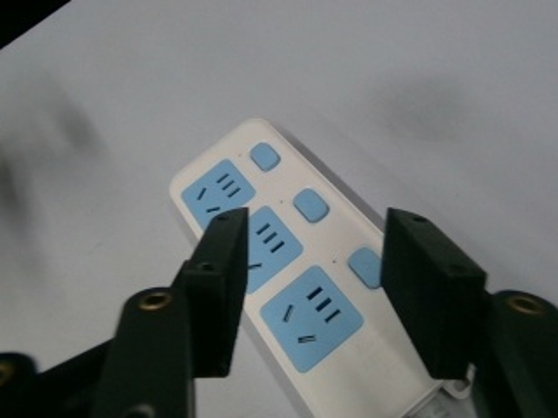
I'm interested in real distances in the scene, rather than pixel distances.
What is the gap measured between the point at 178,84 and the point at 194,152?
0.251 ft

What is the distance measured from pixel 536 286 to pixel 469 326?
0.407ft

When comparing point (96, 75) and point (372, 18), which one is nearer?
point (372, 18)

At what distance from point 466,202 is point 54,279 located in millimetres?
259

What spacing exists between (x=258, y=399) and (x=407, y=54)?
0.740 feet

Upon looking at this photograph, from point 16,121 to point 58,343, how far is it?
23.9 centimetres

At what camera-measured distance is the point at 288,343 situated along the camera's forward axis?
0.159 meters

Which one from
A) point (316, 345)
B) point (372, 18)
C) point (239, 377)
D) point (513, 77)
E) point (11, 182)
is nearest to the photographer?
point (316, 345)

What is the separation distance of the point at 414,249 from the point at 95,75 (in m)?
0.360

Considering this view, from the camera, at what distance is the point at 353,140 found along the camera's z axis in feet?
0.761

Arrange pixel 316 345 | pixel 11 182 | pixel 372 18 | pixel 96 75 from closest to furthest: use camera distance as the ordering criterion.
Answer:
pixel 316 345 → pixel 372 18 → pixel 11 182 → pixel 96 75

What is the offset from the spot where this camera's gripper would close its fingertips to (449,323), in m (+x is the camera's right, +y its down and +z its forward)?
(0.024, 0.015, -0.041)

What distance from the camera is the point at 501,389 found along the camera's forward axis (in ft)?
0.198

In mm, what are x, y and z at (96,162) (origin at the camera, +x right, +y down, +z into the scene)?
(-142, -36, 295)

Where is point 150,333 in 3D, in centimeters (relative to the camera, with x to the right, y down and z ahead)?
(-2.1, 2.0, 6.1)

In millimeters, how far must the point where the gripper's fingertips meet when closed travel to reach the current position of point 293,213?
74

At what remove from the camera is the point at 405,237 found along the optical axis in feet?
0.294

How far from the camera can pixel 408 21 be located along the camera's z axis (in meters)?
0.262

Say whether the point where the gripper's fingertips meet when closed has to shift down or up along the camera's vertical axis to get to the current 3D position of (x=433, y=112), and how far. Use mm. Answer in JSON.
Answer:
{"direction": "up", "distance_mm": 64}

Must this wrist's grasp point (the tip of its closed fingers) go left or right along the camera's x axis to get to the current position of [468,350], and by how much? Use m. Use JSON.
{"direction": "right", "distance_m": 0.028}

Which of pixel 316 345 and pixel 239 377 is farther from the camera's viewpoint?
pixel 239 377

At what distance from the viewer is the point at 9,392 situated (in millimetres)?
53

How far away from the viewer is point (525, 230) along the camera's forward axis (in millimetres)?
179

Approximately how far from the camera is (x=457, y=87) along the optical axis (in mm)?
226

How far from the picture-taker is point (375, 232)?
0.170 meters

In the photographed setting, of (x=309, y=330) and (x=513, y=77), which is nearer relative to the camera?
(x=309, y=330)

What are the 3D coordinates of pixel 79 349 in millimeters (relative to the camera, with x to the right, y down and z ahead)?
(-118, 83, 223)
